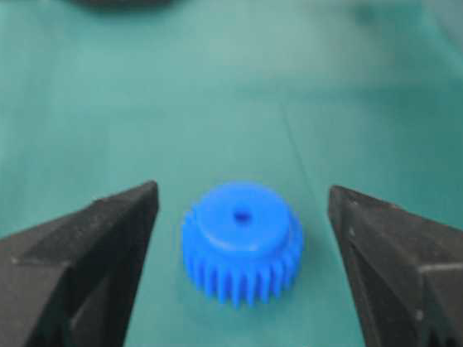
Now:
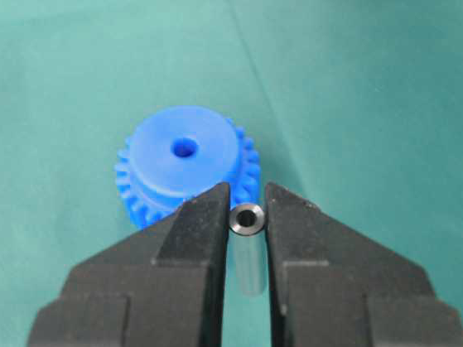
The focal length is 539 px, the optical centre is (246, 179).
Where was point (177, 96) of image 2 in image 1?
[234, 178]
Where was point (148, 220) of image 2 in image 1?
[205, 271]
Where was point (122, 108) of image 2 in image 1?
[186, 183]
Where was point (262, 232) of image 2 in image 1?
moved
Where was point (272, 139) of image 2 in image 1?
[314, 221]
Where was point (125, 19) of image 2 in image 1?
[194, 114]
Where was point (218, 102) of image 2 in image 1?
[268, 186]
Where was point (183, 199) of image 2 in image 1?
[238, 254]
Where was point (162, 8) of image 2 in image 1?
[226, 108]
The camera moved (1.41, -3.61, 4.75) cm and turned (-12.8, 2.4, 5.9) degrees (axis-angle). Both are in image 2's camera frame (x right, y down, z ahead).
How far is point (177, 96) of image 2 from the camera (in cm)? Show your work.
Same point in image 1: (234, 178)
Lens distortion: small
With the camera's turn undone = (234, 178) rotated by (12.8, -2.4, -5.9) degrees = (204, 58)
Shift in y = 58 - 96 = -38 px
Pixels from centre = 58 - 179 = -121 px
Depth = (focal length * move down - pixels from centre * move ahead) / shift = (539 * (-3.61) - (-121) * 4.75) / (-38) = (-1945.79 - (-574.75)) / (-38) = -1371.04 / (-38) = 36.1 cm
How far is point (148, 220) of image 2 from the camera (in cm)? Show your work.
Same point in image 1: (205, 271)
Lens distortion: small
With the camera's turn undone = (205, 271) rotated by (12.8, -2.4, -5.9) degrees = (186, 155)
Shift in y = 155 - 220 = -65 px
Pixels from centre = 155 - 179 = -24 px
Depth = (focal length * move down - pixels from centre * move ahead) / shift = (539 * (-3.61) - (-24) * 4.75) / (-65) = (-1945.79 - (-114)) / (-65) = -1831.79 / (-65) = 28.2 cm
